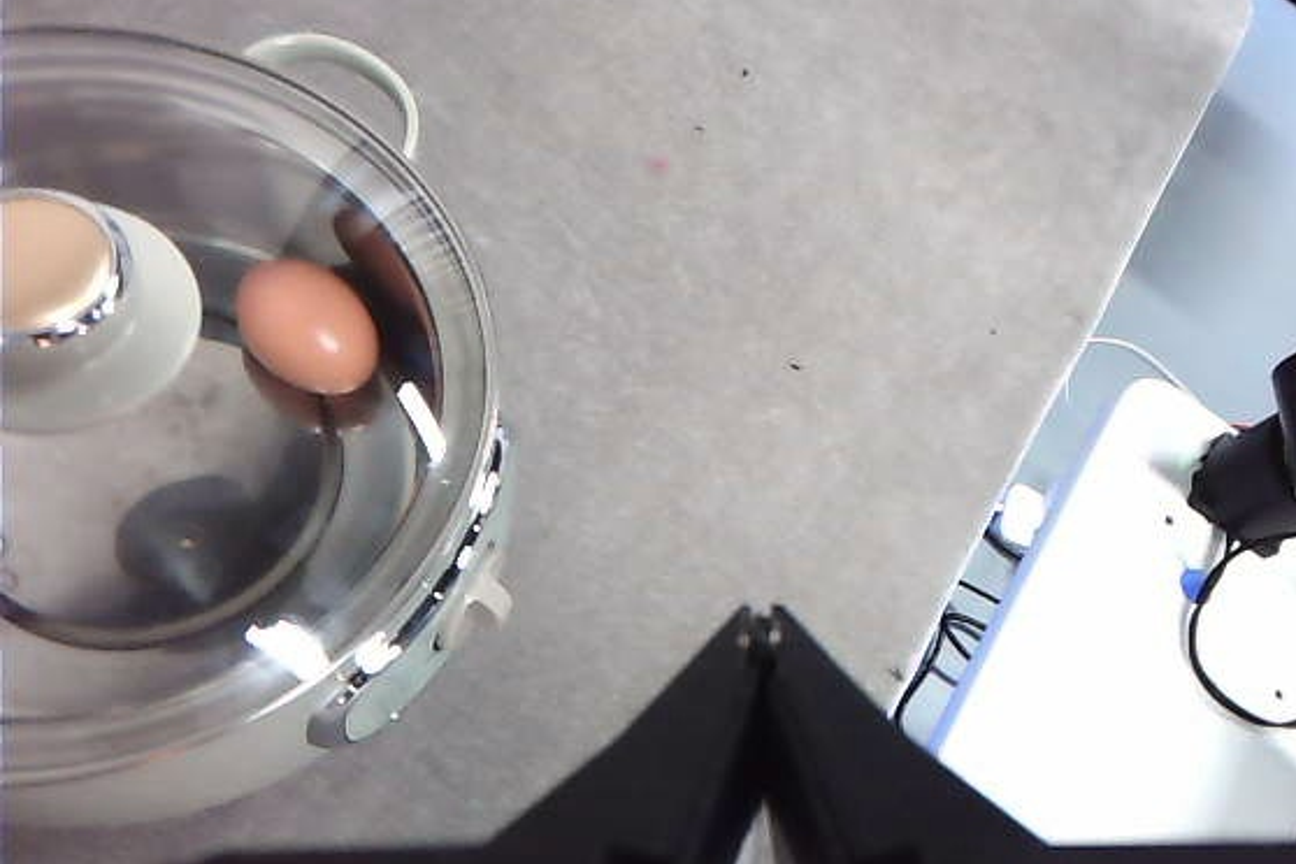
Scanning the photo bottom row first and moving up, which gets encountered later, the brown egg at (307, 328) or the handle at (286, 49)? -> the handle
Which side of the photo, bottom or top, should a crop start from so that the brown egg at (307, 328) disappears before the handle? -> bottom
